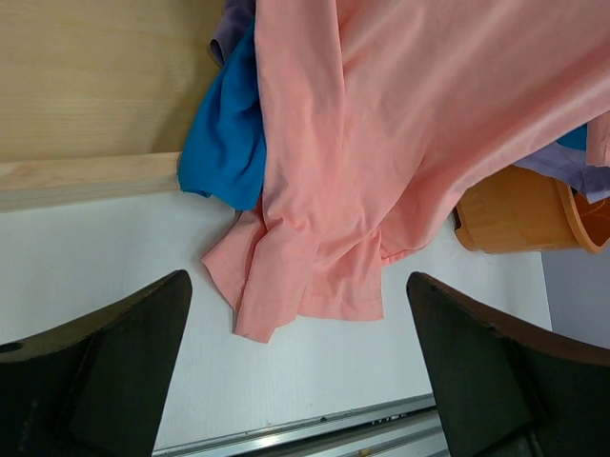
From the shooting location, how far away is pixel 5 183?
0.201 m

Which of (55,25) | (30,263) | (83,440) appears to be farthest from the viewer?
(55,25)

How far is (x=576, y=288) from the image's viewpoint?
782 mm

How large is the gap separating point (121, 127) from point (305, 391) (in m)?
0.285

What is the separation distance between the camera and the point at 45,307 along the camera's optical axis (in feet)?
0.795

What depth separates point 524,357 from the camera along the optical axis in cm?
7.2

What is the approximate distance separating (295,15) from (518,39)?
0.554 feet

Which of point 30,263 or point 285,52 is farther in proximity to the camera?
point 285,52

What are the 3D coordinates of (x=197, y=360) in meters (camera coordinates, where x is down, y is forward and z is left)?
(0.104, 0.299, 0.088)

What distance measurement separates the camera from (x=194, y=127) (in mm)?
278

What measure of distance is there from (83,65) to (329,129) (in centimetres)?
19.8

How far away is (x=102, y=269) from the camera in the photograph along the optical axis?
26.7cm

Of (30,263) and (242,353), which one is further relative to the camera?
(242,353)

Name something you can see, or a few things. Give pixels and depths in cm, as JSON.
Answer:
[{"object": "pink shirt", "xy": [315, 285], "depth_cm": 37.7}]

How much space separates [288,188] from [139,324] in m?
0.228

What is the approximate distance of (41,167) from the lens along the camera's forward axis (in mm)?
212

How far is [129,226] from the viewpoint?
0.930 feet

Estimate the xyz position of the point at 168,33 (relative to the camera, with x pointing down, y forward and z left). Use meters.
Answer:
(-0.177, 0.327, 0.123)
